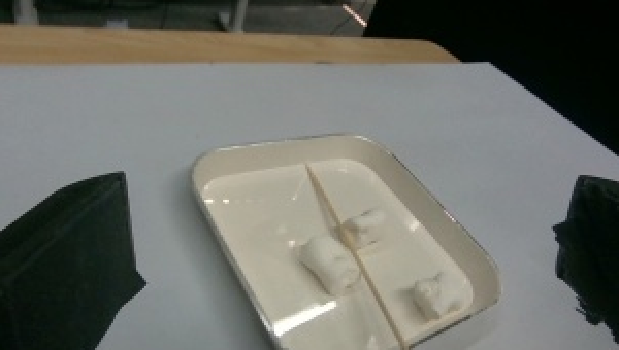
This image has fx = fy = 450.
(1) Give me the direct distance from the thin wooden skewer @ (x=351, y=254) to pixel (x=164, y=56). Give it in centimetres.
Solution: roughly 25.4 centimetres
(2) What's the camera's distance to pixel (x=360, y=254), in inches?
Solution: roughly 10.3 inches
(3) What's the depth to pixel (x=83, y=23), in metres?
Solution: roughly 1.466 metres
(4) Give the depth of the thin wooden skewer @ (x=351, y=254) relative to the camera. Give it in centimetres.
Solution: roughly 25.9 centimetres
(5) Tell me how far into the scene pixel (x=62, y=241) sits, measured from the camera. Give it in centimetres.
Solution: roughly 6.5 centimetres
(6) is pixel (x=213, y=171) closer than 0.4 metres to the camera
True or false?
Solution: true
